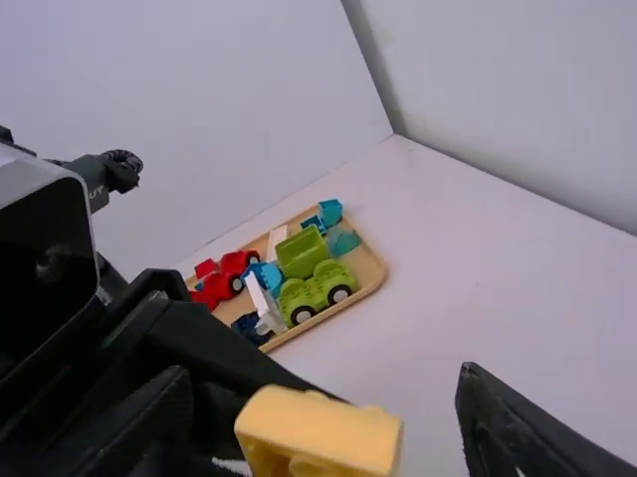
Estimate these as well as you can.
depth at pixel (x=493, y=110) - 50 centimetres
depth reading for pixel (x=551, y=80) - 38 centimetres
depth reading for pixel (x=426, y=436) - 30 centimetres
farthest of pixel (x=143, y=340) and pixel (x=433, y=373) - Pixel (x=433, y=373)
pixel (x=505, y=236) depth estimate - 43 centimetres
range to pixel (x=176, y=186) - 74 centimetres
